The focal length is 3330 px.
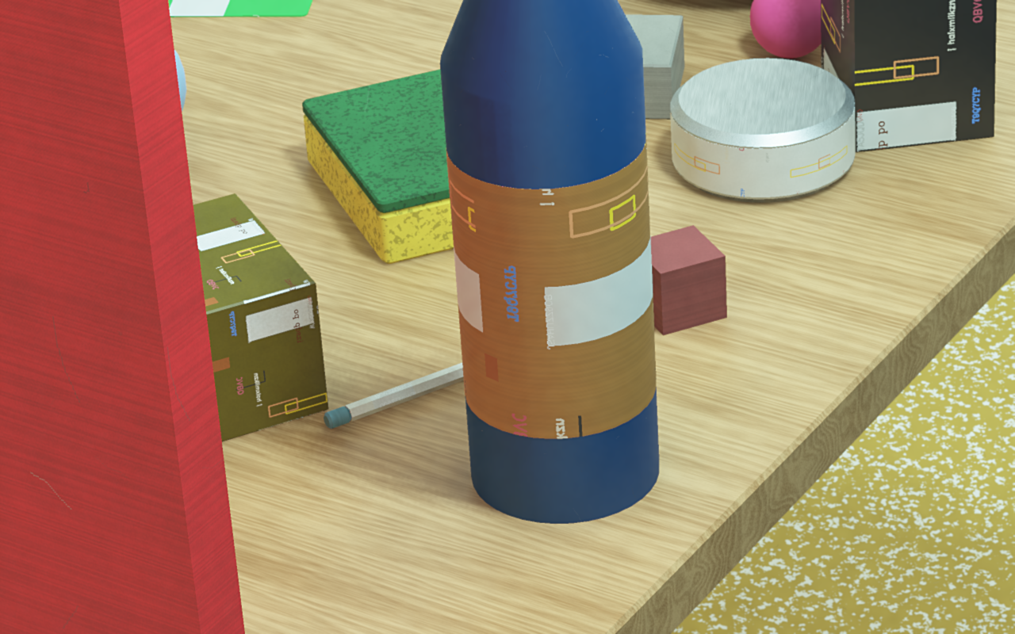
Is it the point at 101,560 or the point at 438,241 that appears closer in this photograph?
the point at 101,560

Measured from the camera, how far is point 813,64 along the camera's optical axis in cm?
163.7

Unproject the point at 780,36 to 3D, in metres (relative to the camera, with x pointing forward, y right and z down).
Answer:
(1.623, 0.133, -0.137)

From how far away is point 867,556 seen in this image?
2.343 m

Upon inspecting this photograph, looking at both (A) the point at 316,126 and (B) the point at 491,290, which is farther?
(A) the point at 316,126

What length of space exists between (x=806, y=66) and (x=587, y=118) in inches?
14.15

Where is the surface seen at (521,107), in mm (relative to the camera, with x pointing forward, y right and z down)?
(1214, 5, -76)

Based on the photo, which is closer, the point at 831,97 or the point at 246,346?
the point at 246,346

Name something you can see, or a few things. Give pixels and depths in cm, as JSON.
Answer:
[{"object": "sponge", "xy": [386, 162], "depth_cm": 150.6}, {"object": "block", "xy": [687, 280], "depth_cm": 141.7}]

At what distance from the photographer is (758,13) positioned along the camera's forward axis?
1627 millimetres

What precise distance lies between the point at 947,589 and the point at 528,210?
1132mm

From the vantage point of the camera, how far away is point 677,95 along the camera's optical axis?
1542 millimetres

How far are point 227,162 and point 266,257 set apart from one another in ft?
0.707

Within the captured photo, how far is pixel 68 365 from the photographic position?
0.963 metres

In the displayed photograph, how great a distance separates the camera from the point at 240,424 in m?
1.372

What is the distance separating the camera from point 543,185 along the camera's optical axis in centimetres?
123.0

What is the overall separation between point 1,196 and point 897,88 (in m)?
0.683

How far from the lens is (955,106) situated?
5.085 feet
